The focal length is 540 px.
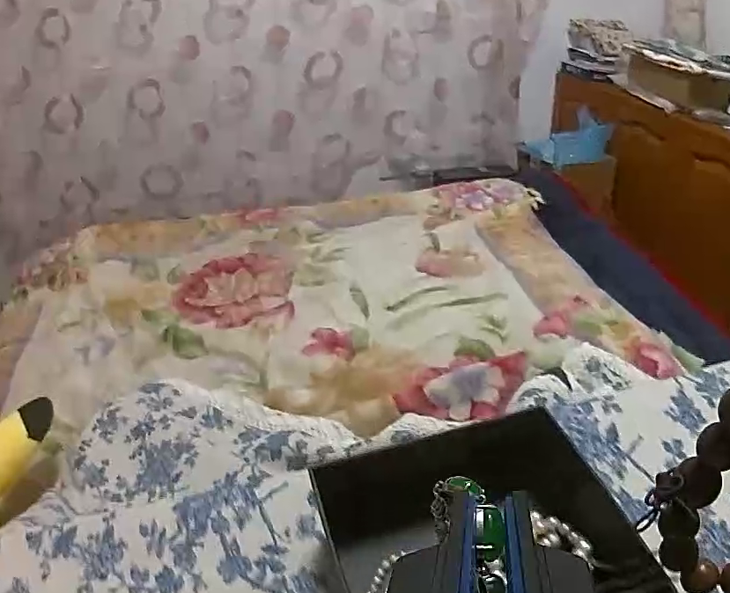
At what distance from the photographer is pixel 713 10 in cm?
157.6

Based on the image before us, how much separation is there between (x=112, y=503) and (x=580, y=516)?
518mm

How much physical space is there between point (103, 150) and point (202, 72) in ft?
1.46

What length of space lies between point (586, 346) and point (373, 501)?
0.64m

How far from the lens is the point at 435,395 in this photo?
731 mm

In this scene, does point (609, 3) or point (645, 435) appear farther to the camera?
point (609, 3)

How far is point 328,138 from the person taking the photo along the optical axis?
2.00m

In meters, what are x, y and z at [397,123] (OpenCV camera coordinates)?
(0.102, -0.669, 2.027)

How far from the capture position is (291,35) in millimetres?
1774

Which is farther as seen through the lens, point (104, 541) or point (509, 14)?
point (509, 14)

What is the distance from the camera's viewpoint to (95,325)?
96.7 cm

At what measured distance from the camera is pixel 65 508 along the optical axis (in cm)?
48.3

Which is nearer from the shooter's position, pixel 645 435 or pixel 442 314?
pixel 645 435

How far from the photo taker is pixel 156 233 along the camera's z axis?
4.174ft

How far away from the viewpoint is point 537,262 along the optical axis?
43.02 inches

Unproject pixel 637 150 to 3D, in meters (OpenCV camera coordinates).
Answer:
(0.904, -0.538, 1.661)

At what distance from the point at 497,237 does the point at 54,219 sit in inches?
64.91

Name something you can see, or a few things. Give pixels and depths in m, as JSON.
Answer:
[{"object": "blue-floral cloth", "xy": [138, 567], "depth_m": 0.264}, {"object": "black jewelry box", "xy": [402, 479], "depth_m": 0.263}]
